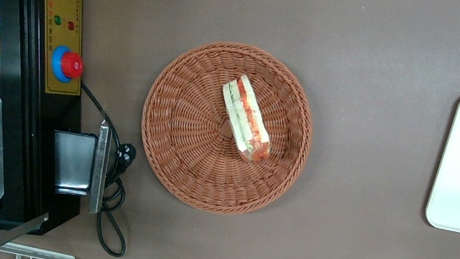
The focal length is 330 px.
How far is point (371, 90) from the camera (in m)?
0.600
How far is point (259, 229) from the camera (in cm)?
64.5
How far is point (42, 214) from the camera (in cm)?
51.6
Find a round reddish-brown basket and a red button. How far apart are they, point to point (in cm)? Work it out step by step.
Round reddish-brown basket: at (184, 144), depth ≈ 60.4 cm
Red button: at (67, 64), depth ≈ 51.6 cm
Difference across the image ≈ 20.6 cm
Depth difference = 60.4 - 51.6 = 8.8 cm
Straight-line distance = √(difference across the image² + depth difference²) = √(20.6² + 8.8²) = 22.4 cm
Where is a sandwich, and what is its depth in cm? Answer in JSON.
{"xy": [245, 119], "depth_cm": 51.1}
